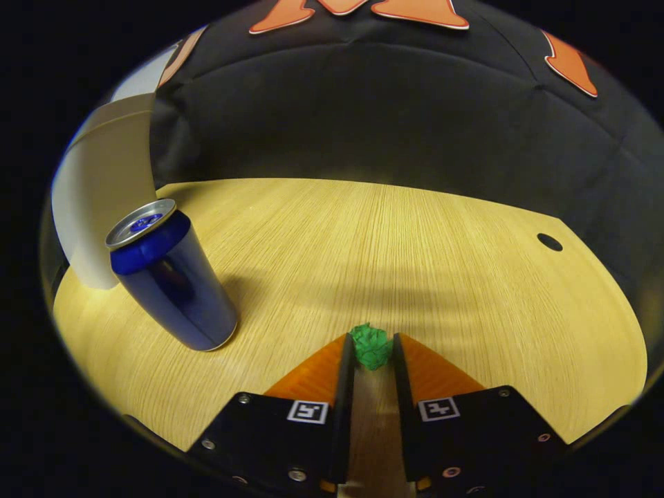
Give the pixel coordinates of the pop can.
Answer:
(171, 276)

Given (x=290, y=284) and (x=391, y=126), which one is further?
(x=391, y=126)

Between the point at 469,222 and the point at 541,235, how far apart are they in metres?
0.16

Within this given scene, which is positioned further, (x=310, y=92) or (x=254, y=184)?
(x=254, y=184)

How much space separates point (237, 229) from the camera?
0.30 metres

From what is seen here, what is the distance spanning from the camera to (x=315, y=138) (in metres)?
0.38

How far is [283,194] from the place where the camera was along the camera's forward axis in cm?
38.7

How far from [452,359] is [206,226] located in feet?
1.23

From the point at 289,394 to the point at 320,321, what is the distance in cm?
9.4

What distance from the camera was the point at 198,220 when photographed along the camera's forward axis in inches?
13.22

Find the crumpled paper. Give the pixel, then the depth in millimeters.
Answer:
(370,346), 133 millimeters

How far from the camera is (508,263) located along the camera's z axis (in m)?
0.21

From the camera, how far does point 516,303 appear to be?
0.528ft

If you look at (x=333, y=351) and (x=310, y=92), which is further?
(x=310, y=92)

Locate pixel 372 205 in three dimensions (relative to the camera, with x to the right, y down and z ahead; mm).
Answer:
(61, -76, 331)

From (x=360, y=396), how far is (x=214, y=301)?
0.413ft

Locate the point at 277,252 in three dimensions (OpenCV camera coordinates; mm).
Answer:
(-63, 4, 252)

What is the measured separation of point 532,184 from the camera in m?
0.29

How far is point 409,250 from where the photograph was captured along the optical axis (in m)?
0.24
